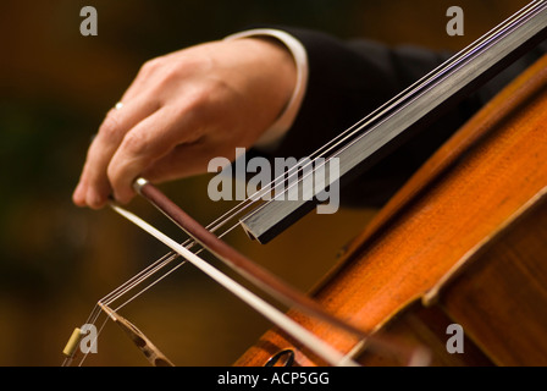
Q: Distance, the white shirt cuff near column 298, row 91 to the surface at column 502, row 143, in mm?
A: Just about 172 millimeters.
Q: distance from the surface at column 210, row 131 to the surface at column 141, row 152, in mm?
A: Best guess: 48 millimeters.
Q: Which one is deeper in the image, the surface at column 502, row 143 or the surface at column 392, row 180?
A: The surface at column 392, row 180, it's more distant.
